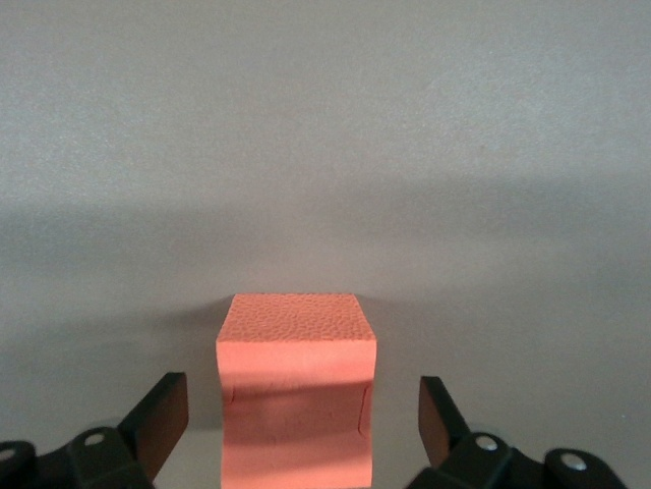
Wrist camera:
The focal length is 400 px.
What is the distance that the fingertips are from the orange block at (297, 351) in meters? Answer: 0.037
